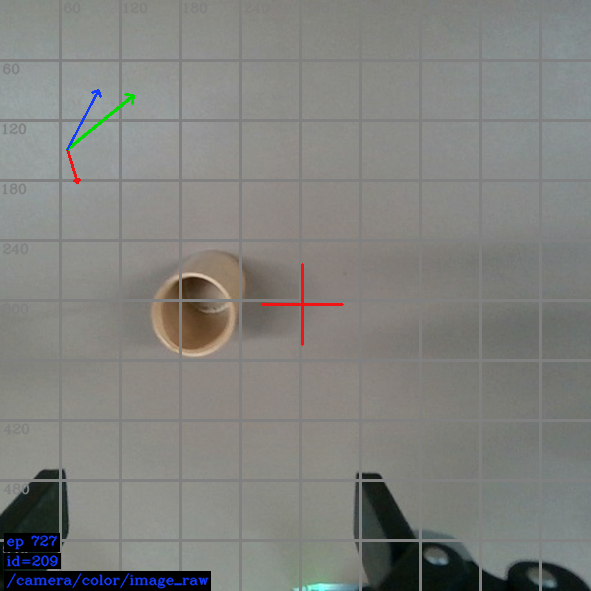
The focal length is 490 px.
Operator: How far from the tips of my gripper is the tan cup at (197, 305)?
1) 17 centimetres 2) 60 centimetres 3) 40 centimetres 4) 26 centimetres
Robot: 3) 40 centimetres
